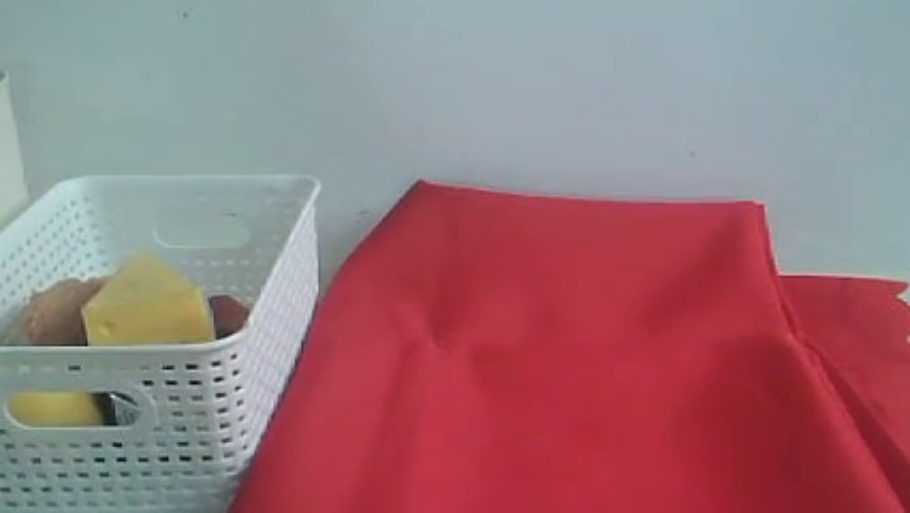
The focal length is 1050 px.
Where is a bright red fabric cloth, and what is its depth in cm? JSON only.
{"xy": [562, 407], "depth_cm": 52.3}
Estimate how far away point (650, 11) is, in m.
0.610
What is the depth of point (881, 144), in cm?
64.8
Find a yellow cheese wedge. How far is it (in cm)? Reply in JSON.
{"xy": [146, 304], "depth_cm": 46.3}
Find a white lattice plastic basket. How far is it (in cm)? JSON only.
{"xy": [236, 234], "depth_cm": 61.5}
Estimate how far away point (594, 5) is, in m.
0.608
